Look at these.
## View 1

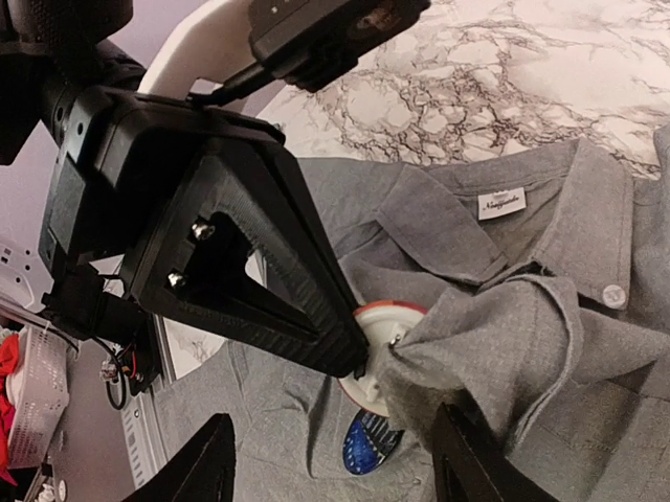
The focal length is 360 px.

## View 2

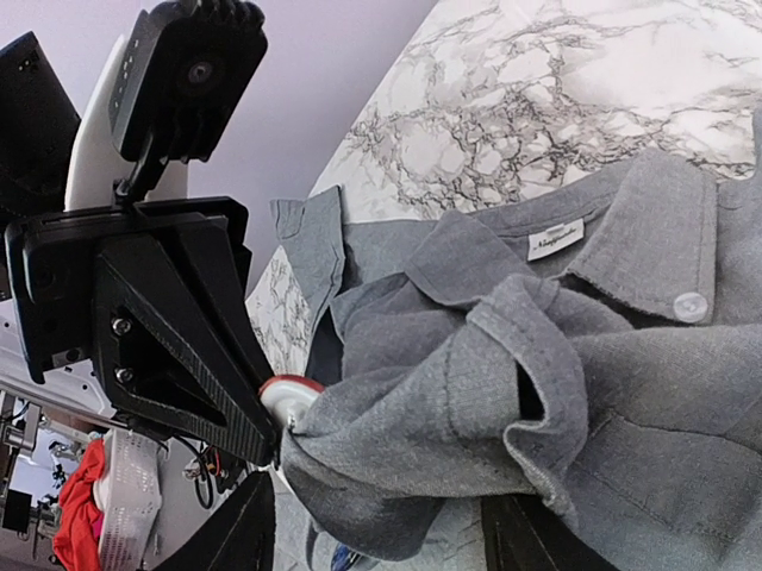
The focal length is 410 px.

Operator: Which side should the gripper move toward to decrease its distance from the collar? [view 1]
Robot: right
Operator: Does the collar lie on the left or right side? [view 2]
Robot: right
